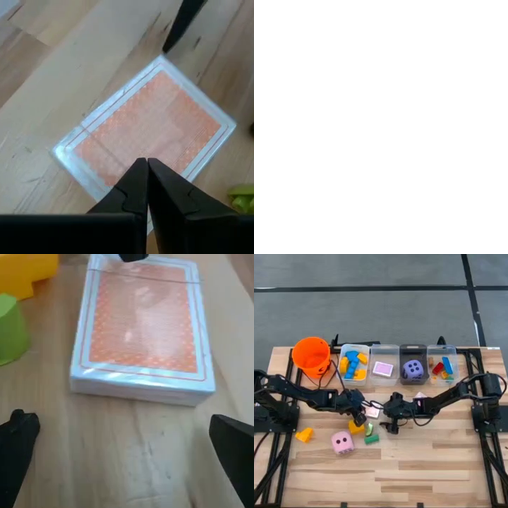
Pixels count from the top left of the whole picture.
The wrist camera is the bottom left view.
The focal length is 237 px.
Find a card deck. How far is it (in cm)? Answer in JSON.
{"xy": [143, 327], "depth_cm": 11.8}
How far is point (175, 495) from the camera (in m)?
0.102
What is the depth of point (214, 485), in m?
0.106
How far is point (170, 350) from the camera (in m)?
0.113
